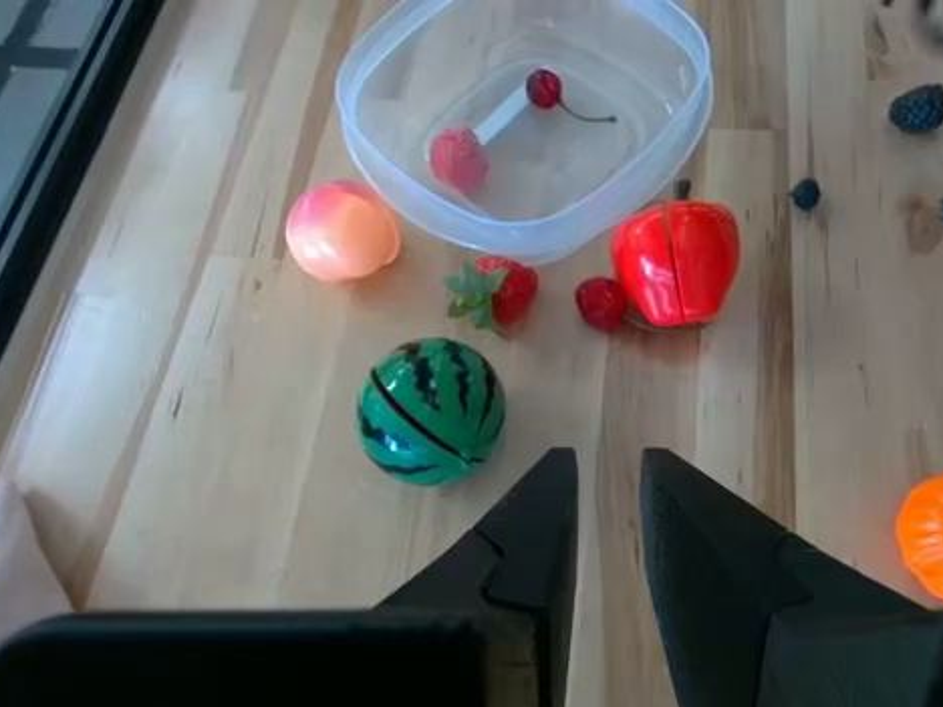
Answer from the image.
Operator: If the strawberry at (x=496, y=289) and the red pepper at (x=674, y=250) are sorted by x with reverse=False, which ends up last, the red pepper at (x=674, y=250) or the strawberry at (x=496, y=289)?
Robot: The red pepper.
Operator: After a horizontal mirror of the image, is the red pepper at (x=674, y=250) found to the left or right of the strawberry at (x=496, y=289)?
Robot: Left.
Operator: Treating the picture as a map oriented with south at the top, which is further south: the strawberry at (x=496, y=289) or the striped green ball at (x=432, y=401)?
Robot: The strawberry.
